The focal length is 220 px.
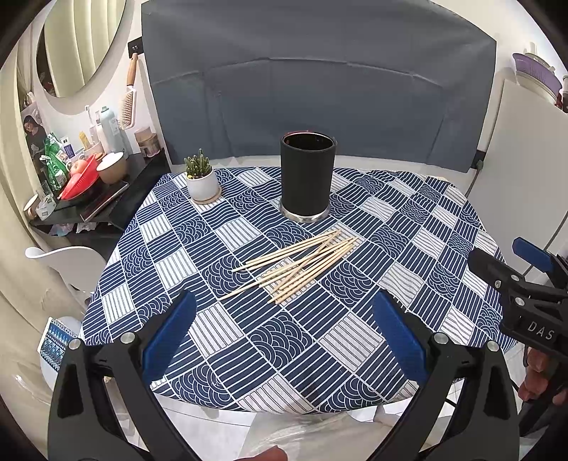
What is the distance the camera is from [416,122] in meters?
0.549

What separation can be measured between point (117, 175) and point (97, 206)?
11.7 cm

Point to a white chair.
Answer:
(67, 262)

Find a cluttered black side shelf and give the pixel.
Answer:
(82, 198)

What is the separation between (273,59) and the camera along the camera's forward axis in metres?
0.449

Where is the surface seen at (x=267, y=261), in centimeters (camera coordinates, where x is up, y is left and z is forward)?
(-5.3, 2.7, 38.9)

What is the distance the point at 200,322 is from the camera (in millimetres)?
305

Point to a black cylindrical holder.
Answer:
[306, 179]

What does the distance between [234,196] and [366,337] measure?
42.6 cm

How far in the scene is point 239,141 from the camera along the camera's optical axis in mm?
633

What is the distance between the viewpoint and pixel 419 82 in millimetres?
448

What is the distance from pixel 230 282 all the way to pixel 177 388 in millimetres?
203

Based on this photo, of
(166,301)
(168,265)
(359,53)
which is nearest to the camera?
(166,301)

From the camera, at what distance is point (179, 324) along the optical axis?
86mm

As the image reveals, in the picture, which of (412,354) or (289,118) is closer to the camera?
(412,354)

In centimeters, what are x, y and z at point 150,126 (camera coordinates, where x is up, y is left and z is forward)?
(35.1, 44.3, 57.2)

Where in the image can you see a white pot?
[201, 181]

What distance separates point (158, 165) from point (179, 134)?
0.124 m

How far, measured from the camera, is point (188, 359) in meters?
0.262

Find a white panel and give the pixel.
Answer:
(525, 170)

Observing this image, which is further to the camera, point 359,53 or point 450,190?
point 450,190

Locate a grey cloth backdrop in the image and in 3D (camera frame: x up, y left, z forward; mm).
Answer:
[319,88], at (396, -101, 510)

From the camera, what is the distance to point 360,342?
0.281 meters
